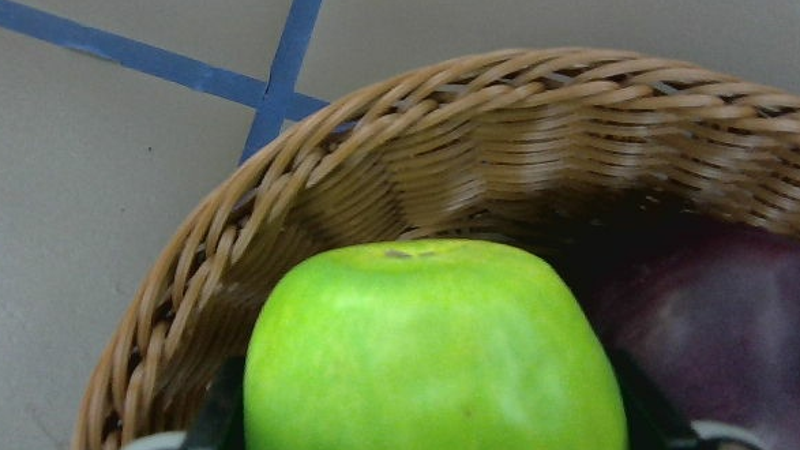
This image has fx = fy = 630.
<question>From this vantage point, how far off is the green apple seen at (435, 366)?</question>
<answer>5.4 in</answer>
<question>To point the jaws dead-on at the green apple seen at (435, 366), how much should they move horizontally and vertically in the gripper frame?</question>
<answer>right: 0.0 in; up: 0.5 in</answer>
